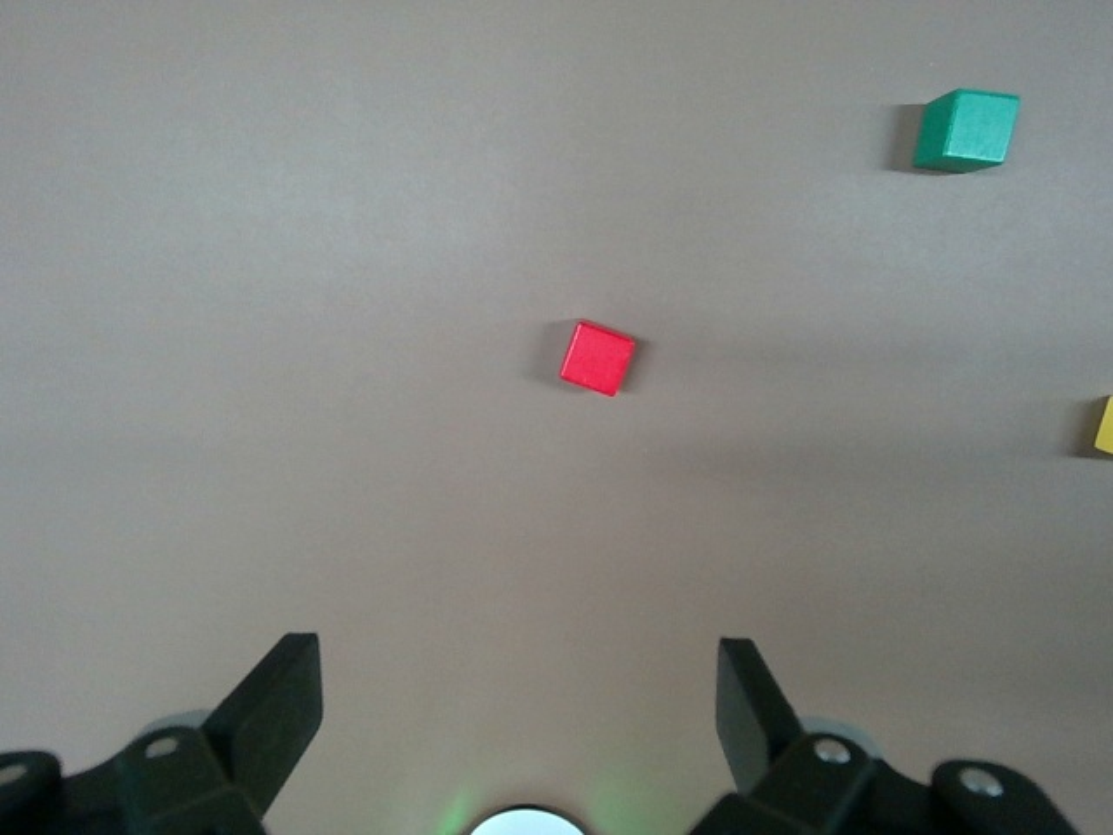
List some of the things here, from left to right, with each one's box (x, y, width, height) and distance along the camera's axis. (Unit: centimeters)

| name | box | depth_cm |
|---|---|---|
| red cube | [560, 320, 75, 77] | 56.1 |
| green cube | [913, 89, 106, 83] | 51.1 |

